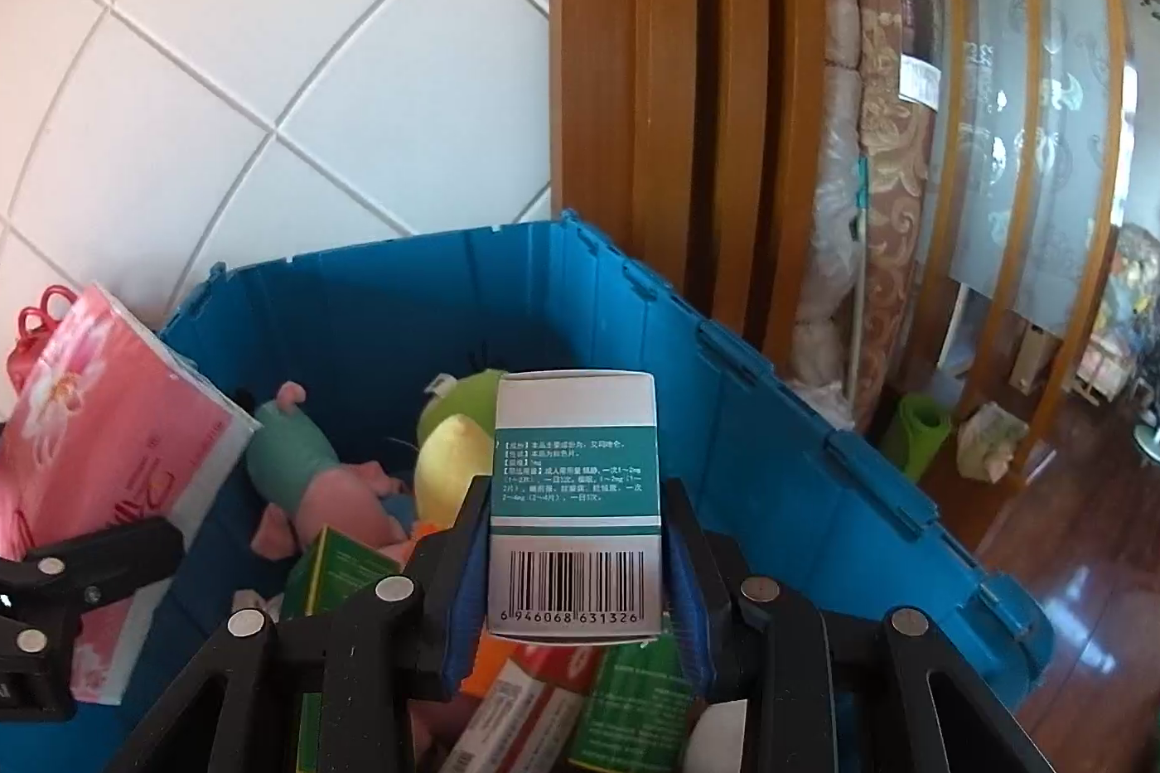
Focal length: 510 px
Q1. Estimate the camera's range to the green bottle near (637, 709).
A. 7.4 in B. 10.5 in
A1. A. 7.4 in

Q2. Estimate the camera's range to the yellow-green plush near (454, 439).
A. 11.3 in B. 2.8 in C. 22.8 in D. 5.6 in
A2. A. 11.3 in

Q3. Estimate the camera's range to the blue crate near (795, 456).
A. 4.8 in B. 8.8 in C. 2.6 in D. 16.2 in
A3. B. 8.8 in

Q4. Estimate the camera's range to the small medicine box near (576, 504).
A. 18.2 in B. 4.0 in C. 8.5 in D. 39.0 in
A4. B. 4.0 in

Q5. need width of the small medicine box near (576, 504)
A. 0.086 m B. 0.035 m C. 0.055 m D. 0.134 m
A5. B. 0.035 m

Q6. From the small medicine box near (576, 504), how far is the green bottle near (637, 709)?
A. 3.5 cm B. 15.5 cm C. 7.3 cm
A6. B. 15.5 cm

